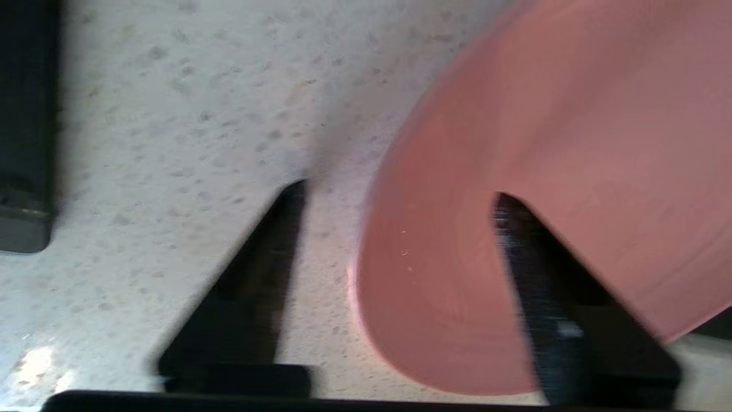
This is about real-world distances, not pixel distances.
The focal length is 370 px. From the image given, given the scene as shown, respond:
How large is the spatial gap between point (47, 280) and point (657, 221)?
26.0 cm

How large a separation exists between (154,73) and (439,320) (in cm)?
14.8

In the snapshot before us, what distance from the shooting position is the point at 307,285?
0.539ft

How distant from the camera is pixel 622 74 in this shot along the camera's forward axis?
131mm

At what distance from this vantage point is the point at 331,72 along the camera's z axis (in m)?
0.117

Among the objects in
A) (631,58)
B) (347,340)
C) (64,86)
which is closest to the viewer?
(64,86)

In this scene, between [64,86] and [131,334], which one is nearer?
[64,86]

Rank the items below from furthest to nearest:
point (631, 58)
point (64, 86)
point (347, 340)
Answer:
point (347, 340) → point (631, 58) → point (64, 86)

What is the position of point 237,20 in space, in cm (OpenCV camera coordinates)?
(-3.6, -5.4, 10.4)

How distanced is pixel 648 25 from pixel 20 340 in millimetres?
256

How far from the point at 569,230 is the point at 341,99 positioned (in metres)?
0.114

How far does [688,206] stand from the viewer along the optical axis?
176mm

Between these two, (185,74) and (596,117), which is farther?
(596,117)

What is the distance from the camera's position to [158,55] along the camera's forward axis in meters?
0.102

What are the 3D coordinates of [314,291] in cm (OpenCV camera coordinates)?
(-2.3, 3.6, 16.8)

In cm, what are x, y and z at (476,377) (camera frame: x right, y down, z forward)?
(5.5, 8.4, 18.8)

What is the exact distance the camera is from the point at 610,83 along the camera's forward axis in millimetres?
132

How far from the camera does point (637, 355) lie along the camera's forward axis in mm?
70

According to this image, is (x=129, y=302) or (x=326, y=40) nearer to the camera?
(x=326, y=40)

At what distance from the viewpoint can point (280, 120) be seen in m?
0.122

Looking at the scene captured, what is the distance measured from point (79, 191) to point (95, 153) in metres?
0.016

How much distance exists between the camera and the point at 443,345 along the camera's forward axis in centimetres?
17.9

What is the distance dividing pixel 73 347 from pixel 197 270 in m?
0.063
